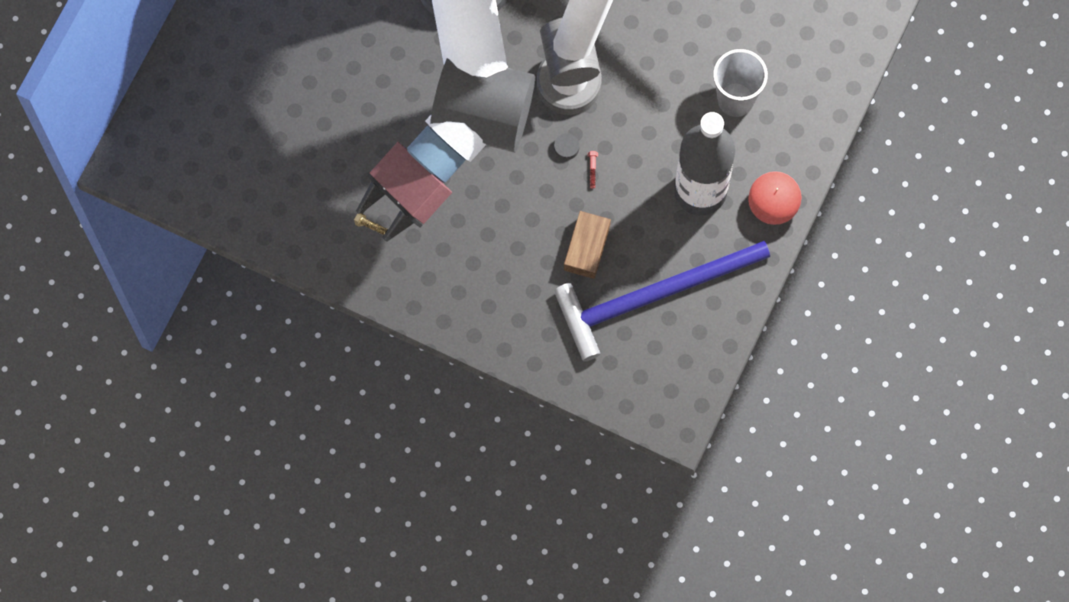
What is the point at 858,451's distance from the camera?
5259 millimetres

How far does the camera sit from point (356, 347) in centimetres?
530.8

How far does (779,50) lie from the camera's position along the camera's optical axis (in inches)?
175.42

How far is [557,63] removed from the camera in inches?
168.13

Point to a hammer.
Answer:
[646, 296]

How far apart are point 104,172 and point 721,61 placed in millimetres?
902

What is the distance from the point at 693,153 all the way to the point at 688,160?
0.018 metres

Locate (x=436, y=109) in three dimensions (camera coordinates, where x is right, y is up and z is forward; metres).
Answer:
(-0.132, 0.257, 4.105)

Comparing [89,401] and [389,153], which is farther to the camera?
[89,401]

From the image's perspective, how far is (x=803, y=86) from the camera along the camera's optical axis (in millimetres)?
4441

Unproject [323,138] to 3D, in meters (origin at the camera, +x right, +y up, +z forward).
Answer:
(-0.305, 0.235, 4.421)

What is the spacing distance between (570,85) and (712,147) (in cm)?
27.2

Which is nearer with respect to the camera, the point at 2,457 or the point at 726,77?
the point at 726,77

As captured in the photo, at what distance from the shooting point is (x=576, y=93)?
173.25 inches

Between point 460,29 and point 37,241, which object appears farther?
point 37,241

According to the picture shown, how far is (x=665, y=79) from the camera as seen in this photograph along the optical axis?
444.4cm

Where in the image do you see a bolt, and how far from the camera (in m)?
(592, 168), 4.398 m

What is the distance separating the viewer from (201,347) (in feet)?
17.418

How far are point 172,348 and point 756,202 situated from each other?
4.504 feet
